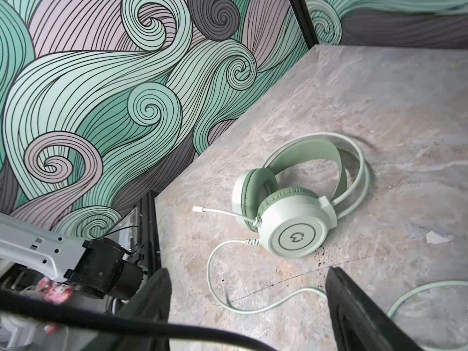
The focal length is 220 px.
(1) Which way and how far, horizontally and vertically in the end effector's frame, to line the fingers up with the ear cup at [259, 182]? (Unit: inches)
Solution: In the tool frame, pointing the fingers straight at the ear cup at [259, 182] calls for a shift of 0.9 inches to the right and 4.1 inches down.
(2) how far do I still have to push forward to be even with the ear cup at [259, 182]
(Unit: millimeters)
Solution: Estimated 233 millimeters.
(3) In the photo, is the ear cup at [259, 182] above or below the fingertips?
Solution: In the photo, the ear cup at [259, 182] is above the fingertips.
